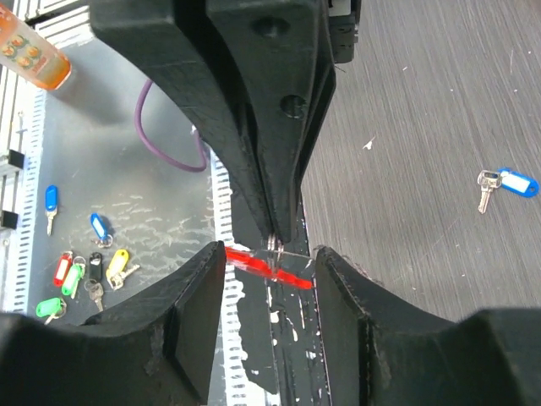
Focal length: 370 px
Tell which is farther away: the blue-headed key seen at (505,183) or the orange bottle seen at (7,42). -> The orange bottle, by depth.
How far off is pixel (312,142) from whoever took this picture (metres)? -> 0.168 metres.
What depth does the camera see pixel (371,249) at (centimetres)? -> It's about 44.7 centimetres away.
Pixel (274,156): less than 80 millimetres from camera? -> no
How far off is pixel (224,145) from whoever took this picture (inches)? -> I'd estimate 5.0 inches.
